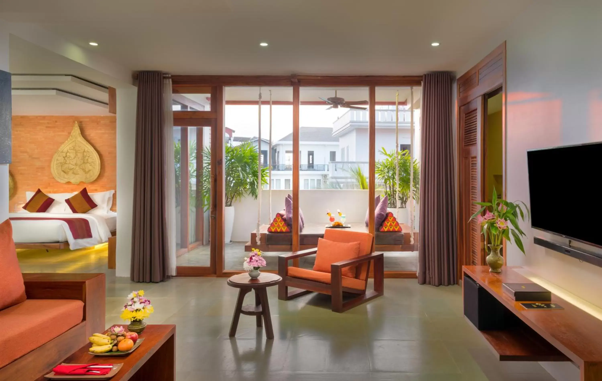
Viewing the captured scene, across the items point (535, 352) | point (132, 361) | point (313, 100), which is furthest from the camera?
point (313, 100)

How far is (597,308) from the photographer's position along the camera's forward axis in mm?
2416

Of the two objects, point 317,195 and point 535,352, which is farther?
point 317,195

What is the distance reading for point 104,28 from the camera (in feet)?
12.8

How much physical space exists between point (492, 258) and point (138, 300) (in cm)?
253

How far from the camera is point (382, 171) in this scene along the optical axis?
7480 mm

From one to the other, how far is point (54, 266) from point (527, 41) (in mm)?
6654

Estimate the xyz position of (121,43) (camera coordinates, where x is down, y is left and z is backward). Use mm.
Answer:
(-1509, 1844, -4348)

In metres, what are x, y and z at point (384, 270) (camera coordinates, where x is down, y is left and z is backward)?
(1.15, -1.20, -6.11)

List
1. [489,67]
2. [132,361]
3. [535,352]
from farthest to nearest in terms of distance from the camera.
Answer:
[489,67]
[535,352]
[132,361]

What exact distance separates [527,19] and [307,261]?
4541mm

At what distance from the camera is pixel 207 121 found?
580cm

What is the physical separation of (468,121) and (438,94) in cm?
66

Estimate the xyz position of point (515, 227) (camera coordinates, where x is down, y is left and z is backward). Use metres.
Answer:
(0.28, -1.59, -3.15)

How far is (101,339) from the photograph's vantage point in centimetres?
222

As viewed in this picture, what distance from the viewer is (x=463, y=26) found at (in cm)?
381

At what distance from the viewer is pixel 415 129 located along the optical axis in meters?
7.88

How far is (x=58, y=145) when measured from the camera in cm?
898

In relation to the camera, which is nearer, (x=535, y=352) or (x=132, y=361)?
(x=132, y=361)

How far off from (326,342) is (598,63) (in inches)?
106

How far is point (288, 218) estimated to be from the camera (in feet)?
19.8

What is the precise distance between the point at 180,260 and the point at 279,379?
343cm

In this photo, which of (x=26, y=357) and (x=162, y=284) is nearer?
(x=26, y=357)
